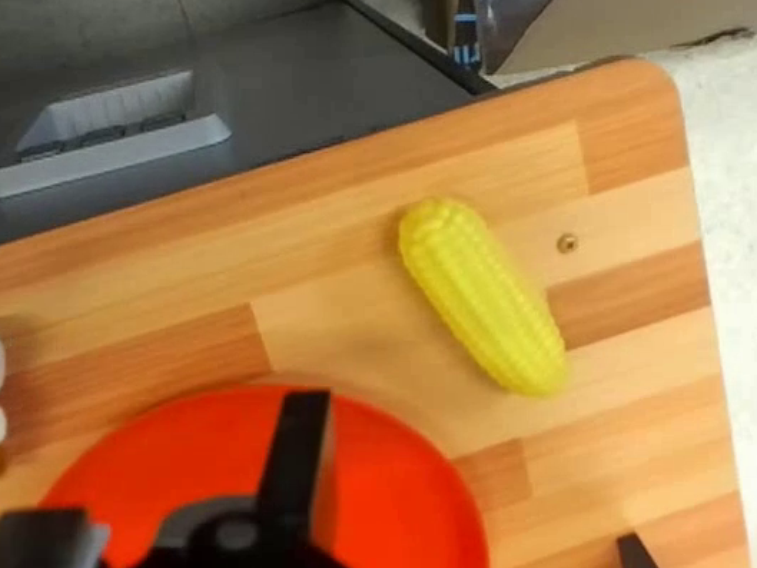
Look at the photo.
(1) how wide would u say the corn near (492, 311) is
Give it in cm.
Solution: 3.3 centimeters
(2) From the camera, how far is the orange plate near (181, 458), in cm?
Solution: 38.1 centimeters
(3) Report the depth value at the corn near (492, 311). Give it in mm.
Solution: 383 millimeters
